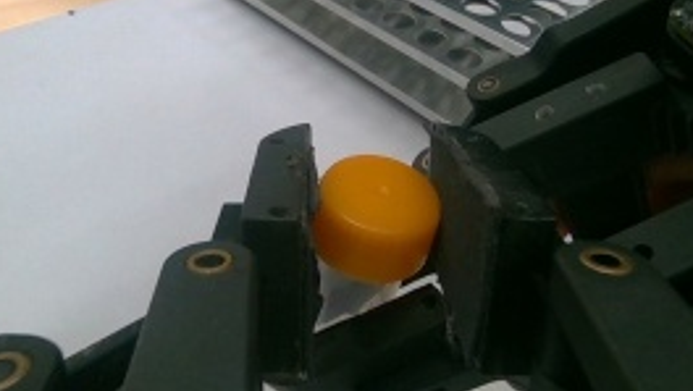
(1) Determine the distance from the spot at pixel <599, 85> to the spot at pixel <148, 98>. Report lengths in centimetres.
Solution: 26.6 centimetres.
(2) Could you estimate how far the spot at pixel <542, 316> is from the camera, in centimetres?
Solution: 7.8 centimetres.
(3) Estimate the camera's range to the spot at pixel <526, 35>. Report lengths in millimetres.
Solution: 260 millimetres.
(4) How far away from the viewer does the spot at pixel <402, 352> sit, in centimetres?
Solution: 10.2 centimetres.
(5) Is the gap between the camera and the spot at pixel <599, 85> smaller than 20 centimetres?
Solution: Yes.
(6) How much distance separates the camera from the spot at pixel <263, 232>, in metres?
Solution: 0.077 metres.
